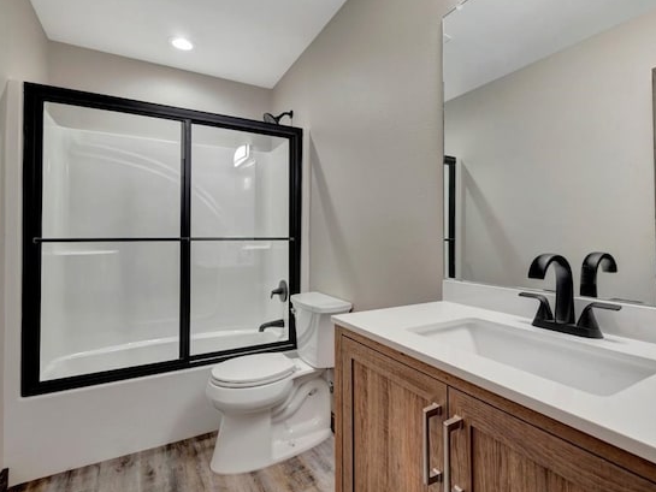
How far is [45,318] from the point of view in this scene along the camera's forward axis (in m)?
2.07

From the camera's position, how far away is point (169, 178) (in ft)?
8.17

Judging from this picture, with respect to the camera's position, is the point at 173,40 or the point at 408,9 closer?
the point at 408,9

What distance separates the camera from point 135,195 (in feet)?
8.61

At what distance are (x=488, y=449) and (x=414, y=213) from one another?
41.0 inches

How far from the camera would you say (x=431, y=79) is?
146 centimetres

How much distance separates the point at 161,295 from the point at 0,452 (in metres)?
1.15

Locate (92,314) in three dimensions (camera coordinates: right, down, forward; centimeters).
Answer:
(-161, 47, 258)

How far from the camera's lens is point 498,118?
49.0 inches

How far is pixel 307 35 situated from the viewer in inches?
95.3

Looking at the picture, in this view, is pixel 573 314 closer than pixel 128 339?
Yes

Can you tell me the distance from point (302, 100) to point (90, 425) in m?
2.36

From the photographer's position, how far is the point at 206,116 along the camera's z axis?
2.27 meters

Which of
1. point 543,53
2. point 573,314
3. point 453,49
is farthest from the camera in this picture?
point 453,49

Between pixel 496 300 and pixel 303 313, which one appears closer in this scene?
pixel 496 300

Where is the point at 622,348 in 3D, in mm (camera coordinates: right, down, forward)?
(687, 238, 793)

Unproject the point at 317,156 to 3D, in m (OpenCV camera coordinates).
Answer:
(-0.07, -0.60, 2.43)

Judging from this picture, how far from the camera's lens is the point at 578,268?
1.00 m

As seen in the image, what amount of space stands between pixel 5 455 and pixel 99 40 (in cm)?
256

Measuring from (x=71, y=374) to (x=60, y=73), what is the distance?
210 cm

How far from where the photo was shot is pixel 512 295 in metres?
1.16

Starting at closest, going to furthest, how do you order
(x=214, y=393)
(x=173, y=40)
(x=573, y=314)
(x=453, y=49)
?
(x=573, y=314), (x=453, y=49), (x=214, y=393), (x=173, y=40)

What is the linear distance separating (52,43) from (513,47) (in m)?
3.05
